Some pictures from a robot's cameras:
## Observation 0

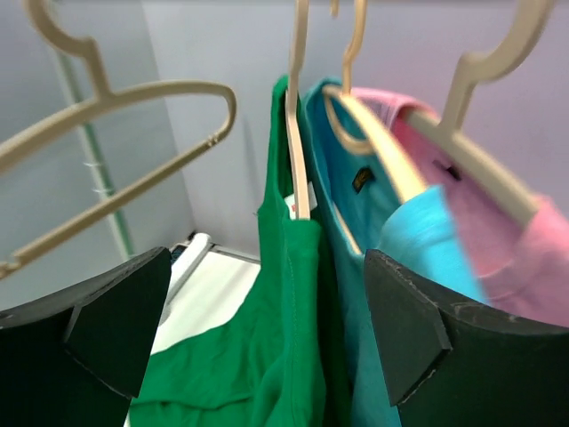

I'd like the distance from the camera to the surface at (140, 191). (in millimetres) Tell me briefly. Roughly 395 mm from the viewpoint.
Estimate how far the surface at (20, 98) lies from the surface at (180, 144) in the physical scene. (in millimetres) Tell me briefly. Around 274 mm, point to point.
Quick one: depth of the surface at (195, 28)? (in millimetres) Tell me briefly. 499 mm, roughly.
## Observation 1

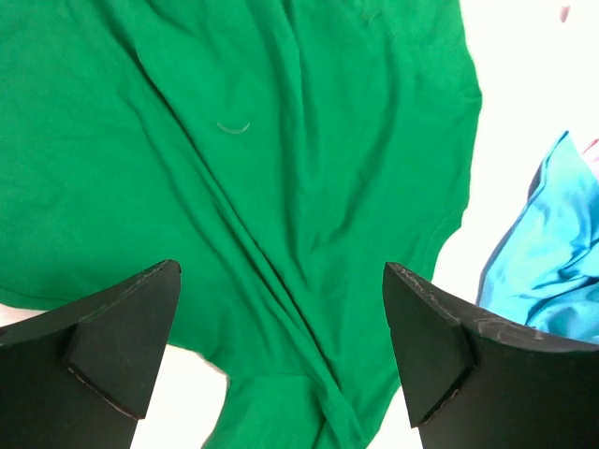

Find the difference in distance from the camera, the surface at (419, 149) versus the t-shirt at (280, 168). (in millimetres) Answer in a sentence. The gap is 72 mm.
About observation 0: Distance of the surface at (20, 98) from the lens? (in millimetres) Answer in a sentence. It's about 392 mm away.
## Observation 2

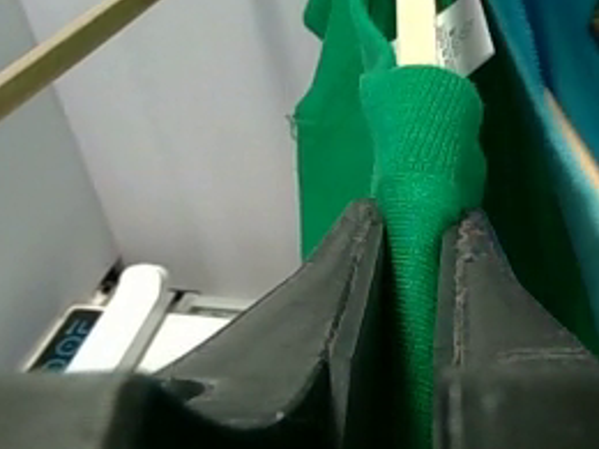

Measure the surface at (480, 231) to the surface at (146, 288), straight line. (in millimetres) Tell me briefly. Around 528 mm.
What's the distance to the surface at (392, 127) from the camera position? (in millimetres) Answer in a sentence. I'd say 140 mm.
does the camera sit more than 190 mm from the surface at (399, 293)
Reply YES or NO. NO
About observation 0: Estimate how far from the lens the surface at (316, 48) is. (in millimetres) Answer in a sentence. The depth is 451 mm.
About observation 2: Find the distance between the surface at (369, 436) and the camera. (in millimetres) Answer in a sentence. The camera is 97 mm from the surface at (369, 436).
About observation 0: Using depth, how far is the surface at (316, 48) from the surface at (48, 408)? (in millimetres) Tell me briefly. Roughly 468 mm.
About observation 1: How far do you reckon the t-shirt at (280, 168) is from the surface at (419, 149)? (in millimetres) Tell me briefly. About 164 mm apart.
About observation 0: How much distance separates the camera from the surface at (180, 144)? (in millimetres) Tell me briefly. Maybe 642 mm.
